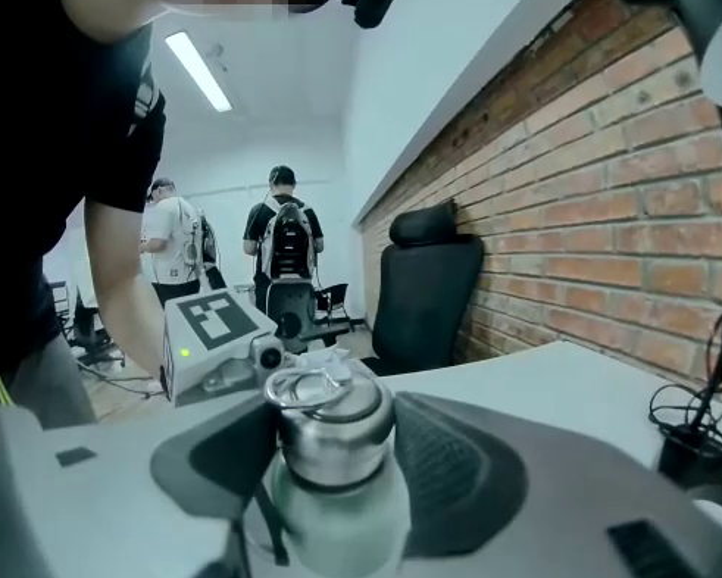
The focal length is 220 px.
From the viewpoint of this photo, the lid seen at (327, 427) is 3.4 in away.
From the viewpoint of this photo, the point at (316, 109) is 108.7 in away.
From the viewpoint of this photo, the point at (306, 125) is 114.7 in away.
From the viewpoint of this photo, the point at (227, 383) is 5.3 in away.
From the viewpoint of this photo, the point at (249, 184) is 110.7 in away.
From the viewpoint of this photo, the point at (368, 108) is 54.9 in away.
